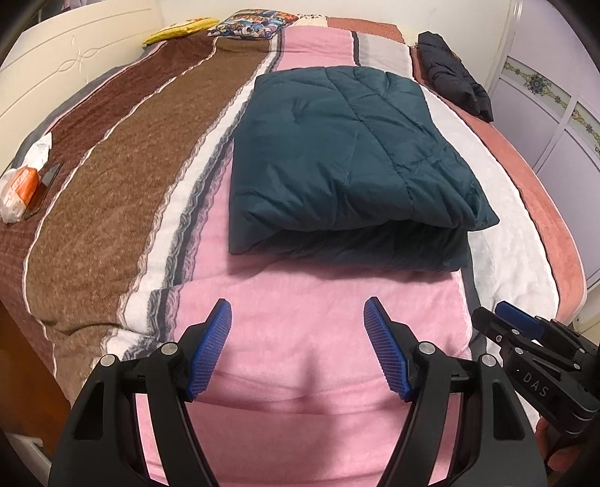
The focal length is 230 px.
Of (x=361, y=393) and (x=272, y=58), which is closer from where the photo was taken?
(x=361, y=393)

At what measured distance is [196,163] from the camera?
288 millimetres

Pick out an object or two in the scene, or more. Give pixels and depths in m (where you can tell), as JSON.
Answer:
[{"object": "black garment", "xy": [453, 75]}, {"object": "dark teal quilted jacket", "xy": [348, 157], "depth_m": 0.158}, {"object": "striped bedspread", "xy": [112, 194], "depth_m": 0.246}, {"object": "cream headboard", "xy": [75, 59]}, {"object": "patterned pillow", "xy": [249, 27]}, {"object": "white-and-orange packet", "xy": [18, 191]}]

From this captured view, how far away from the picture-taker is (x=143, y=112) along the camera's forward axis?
376 mm

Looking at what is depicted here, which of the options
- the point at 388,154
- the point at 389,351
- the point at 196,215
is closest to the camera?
the point at 389,351

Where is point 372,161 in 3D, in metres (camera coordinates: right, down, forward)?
(0.056, -0.064, 0.156)

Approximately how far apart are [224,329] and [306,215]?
3.77 inches

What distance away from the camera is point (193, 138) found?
0.320m

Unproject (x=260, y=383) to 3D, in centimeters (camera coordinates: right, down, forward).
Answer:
(-3.1, 11.3, 16.7)

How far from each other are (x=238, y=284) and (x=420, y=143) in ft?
0.687

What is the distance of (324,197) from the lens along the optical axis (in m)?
0.157

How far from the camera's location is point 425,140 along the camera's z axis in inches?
6.69

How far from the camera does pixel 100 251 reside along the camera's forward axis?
204mm

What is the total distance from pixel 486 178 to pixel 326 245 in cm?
41.2

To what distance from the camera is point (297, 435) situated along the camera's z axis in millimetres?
141

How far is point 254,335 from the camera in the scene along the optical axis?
7.42 inches

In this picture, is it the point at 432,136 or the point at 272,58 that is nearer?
the point at 432,136

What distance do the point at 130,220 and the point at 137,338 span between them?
0.145 m
